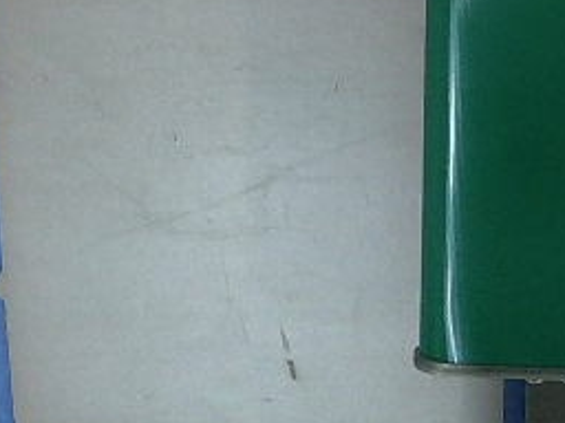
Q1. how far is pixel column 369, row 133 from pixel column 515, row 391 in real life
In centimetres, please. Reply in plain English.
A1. Straight line: 13.5 cm.

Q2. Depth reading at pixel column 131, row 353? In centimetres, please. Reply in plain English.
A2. Looks like 48.5 cm.

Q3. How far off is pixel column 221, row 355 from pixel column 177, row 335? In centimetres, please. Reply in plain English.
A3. roughly 2.2 cm

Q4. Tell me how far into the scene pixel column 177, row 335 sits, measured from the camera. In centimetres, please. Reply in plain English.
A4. Approximately 47.9 cm.

